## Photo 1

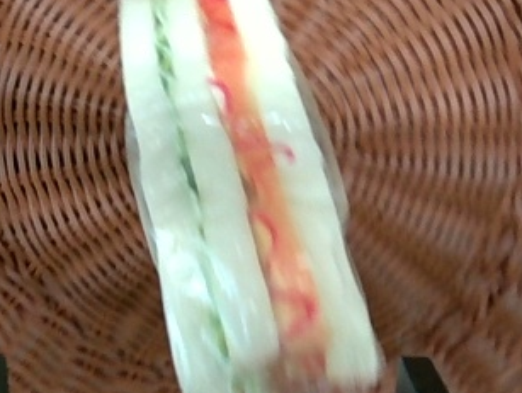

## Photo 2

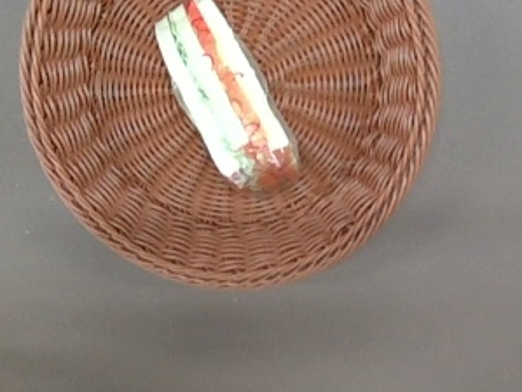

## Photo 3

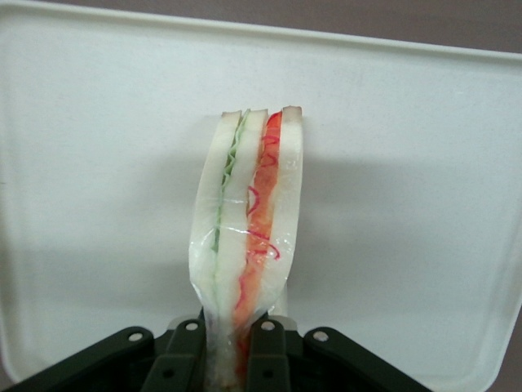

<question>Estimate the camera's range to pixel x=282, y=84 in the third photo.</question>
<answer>7.9 inches</answer>
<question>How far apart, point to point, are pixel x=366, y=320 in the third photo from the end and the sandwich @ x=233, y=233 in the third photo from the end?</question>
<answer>1.6 inches</answer>
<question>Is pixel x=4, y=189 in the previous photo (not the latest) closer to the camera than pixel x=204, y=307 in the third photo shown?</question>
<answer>nope</answer>
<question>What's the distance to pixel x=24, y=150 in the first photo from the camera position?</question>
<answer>10.1 inches</answer>
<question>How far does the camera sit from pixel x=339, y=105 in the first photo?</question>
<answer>10.1 inches</answer>
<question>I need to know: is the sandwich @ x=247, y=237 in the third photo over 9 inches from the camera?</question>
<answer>nope</answer>
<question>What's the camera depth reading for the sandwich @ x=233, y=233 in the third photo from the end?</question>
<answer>6.7 inches</answer>
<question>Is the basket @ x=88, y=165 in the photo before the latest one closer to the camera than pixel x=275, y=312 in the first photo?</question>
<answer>nope</answer>
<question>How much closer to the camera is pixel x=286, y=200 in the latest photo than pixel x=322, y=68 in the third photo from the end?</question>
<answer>4.7 inches</answer>
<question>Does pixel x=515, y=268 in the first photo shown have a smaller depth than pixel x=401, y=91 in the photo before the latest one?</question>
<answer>yep</answer>
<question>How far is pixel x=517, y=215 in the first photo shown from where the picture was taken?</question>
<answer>10.3 inches</answer>
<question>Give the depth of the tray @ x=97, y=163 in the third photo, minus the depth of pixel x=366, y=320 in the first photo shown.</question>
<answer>1.2 inches</answer>
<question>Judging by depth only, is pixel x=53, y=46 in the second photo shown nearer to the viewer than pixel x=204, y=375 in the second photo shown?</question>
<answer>yep</answer>
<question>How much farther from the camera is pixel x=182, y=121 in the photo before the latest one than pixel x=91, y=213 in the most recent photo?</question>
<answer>12.6 inches</answer>
